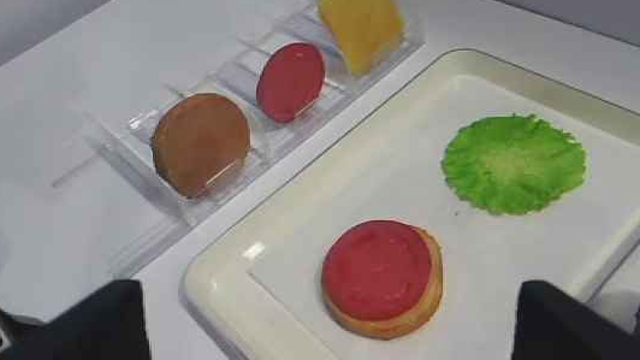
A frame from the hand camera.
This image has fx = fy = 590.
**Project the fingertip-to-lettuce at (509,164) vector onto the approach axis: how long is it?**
About 38.3 centimetres.

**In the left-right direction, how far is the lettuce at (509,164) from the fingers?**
Right 15.4 centimetres.

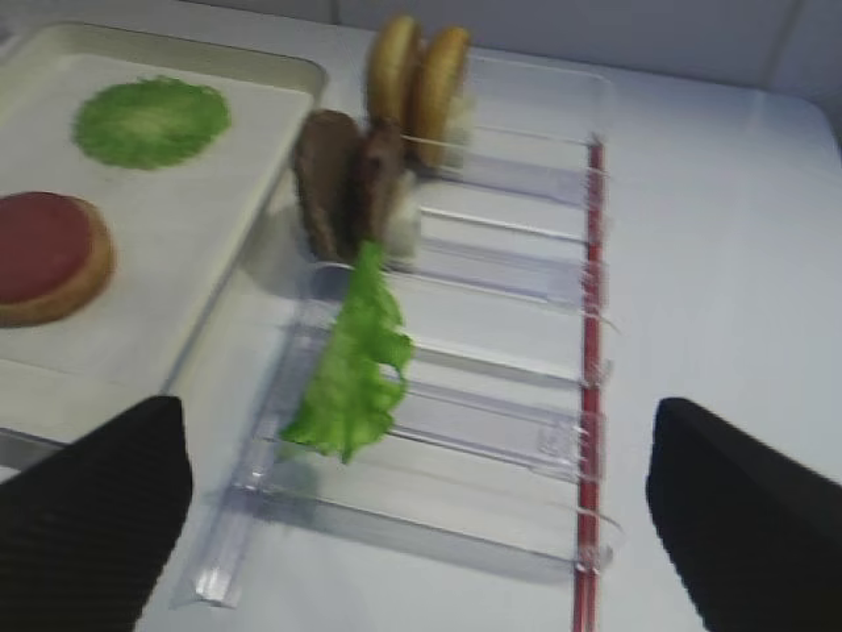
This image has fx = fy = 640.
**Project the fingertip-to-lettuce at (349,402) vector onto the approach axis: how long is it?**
About 15.4 centimetres.

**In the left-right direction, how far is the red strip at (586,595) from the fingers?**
Right 7.7 centimetres.

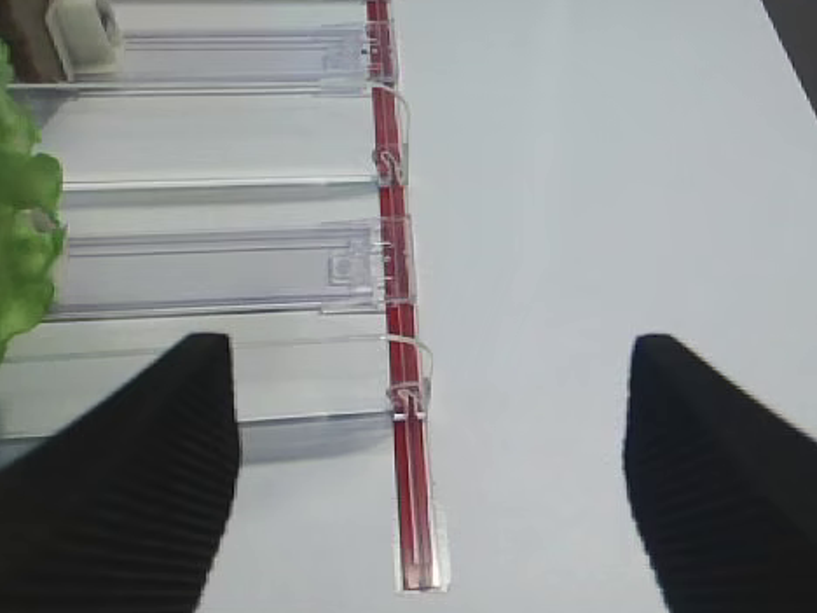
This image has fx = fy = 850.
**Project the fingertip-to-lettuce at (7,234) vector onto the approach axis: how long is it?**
About 12.4 centimetres.

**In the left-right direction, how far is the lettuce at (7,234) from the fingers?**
Left 12.0 centimetres.

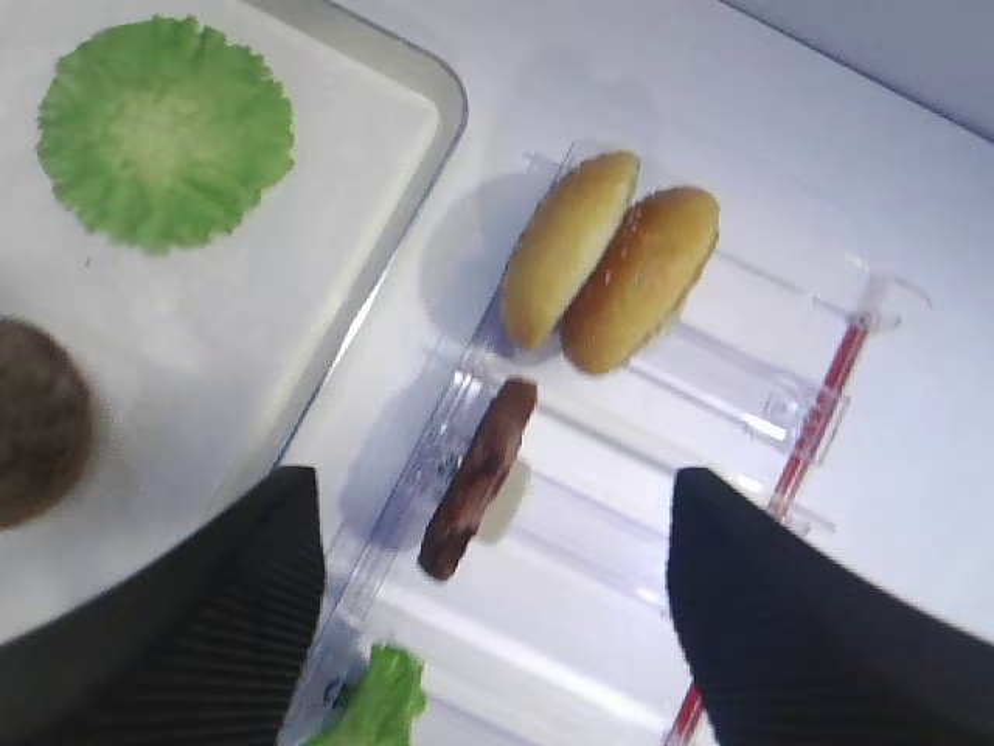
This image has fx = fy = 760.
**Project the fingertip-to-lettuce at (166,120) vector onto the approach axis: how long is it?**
About 28.2 centimetres.

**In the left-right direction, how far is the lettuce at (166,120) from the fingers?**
Left 15.8 centimetres.

